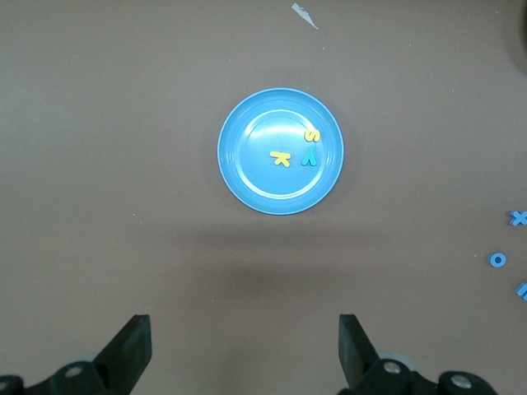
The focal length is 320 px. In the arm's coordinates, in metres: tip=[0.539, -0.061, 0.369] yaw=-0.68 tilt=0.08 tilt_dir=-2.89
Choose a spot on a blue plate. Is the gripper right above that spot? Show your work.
Blue plate: at (281, 146)
Where the gripper would land: (270, 206)
Gap right in the picture ≈ 0.019 m
Gap up in the picture ≈ 0.095 m
Picture right, in the arm's axes = (cos(yaw), sin(yaw)) = (cos(-0.68), sin(-0.68)) = (0.778, -0.629)
Picture up, in the arm's axes = (-sin(yaw), cos(yaw)) = (0.629, 0.778)
Move = gap right × picture right + gap up × picture up = 0.019 × (0.778, -0.629) + 0.095 × (0.629, 0.778) = (0.075, 0.062) m
Goal = tip + move = (0.539, -0.061) + (0.075, 0.062) = (0.614, 0.001) m
Distance to move = √(0.075² + 0.062²) = 0.097 m
Lined up (within 0.02 m)? 0.097 ≥ 0.02, so no
